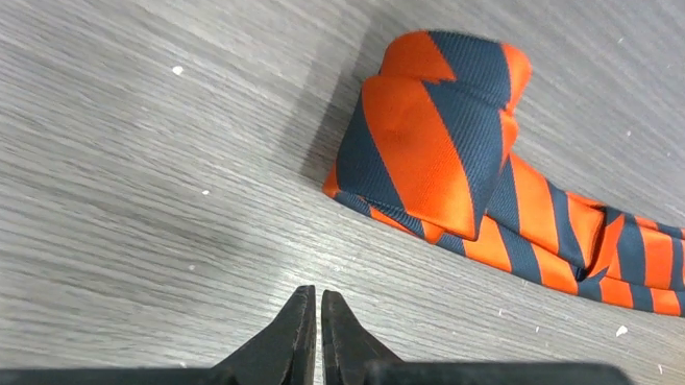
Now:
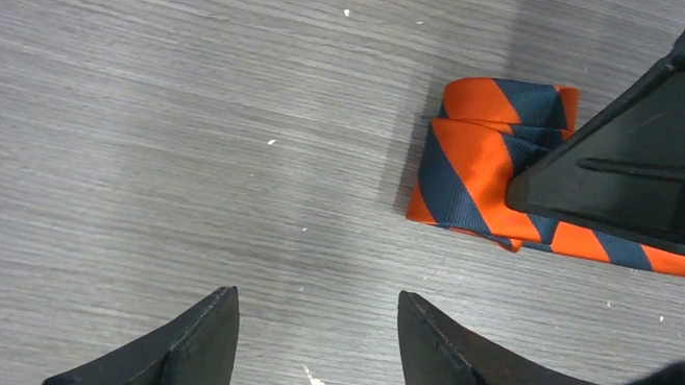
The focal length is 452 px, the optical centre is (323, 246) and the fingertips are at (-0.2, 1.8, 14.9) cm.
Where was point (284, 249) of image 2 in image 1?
[175, 214]
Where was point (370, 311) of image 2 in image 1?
[271, 302]
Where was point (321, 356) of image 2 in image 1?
[205, 352]
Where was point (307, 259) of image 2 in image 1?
[203, 230]
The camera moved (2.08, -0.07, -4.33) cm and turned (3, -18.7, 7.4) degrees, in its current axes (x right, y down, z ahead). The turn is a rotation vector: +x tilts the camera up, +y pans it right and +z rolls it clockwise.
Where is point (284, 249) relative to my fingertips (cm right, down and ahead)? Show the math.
Match in image 1: (175, 214)
Lens distortion: small
Corrected for the turn = (175, 214) rotated by (-3, 18.7, -7.4) degrees = (326, 248)
Shift in x = 326 − 284 = 42 px
Pixels from centre = 326 − 323 = 3 px
Depth = (focal length × move right − pixels from centre × move ahead) / shift = (452 × 2.08 − 3 × (-4.33)) / 42 = (940.16 − (-12.99)) / 42 = 953.15 / 42 = 22.7 cm
Right of the camera = (x − centre x) × depth / focal length = (284 − 323) × 22.7 / 452 = -2.0 cm
Down from the camera = (y − centre y) × depth / focal length = (249 − 246) × 22.7 / 452 = 0.2 cm
Offset = (right, down, depth) − fingertips = (-2.0, 0.2, 22.7) − (-0.2, 1.8, 14.9) = (-1.8, -1.6, 7.8) cm
Between the fingers? no
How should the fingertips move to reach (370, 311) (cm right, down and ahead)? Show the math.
Match in image 1: (271, 302)
Lens distortion: small
Corrected for the turn = (271, 302) rotated by (-3, 18.7, -7.4) degrees = (430, 324)
Shift in x = 430 − 370 = 60 px
Pixels from centre = 430 − 323 = 107 px
Depth = (focal length × move right − pixels from centre × move ahead) / shift = (452 × 2.08 − 107 × (-4.33)) / 60 = (940.16 − (-463.31)) / 60 = 1403.47 / 60 = 23.4 cm
Right of the camera = (x − centre x) × depth / focal length = (370 − 323) × 23.4 / 452 = 2.4 cm
Down from the camera = (y − centre y) × depth / focal length = (311 − 246) × 23.4 / 452 = 3.4 cm
Offset = (right, down, depth) − fingertips = (2.4, 3.4, 23.4) − (-0.2, 1.8, 14.9) = (2.6, 1.6, 8.5) cm
Between the fingers? no
